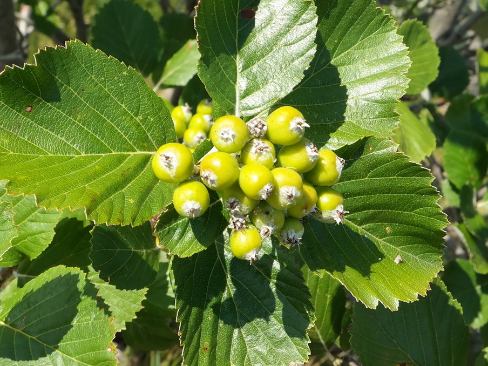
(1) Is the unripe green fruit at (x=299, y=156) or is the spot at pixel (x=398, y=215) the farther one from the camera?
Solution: the spot at pixel (x=398, y=215)
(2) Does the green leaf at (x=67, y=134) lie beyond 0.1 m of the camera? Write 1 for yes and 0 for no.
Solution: 1
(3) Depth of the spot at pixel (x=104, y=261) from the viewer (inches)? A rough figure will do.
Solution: 9 in
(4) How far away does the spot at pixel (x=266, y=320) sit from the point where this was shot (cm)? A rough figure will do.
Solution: 21 cm
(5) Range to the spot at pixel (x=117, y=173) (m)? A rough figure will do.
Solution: 0.19 m
